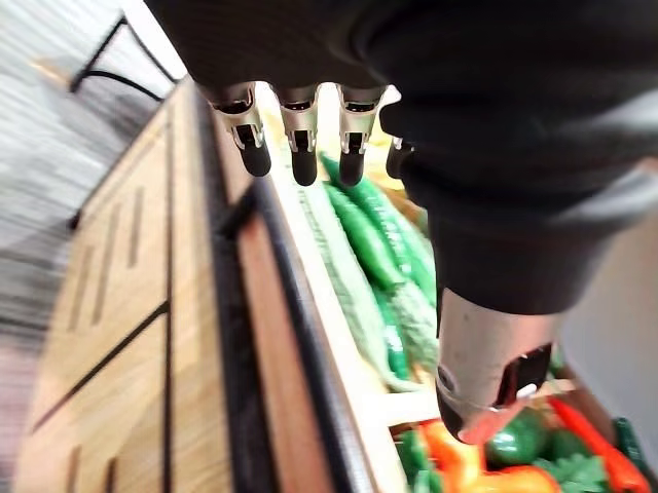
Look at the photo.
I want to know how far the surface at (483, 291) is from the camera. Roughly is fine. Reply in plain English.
It's 64 mm away.
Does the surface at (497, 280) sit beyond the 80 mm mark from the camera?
no
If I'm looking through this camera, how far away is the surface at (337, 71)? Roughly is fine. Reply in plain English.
Close to 76 mm.
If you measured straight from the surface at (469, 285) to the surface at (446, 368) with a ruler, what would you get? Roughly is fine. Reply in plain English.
The distance is about 29 mm.
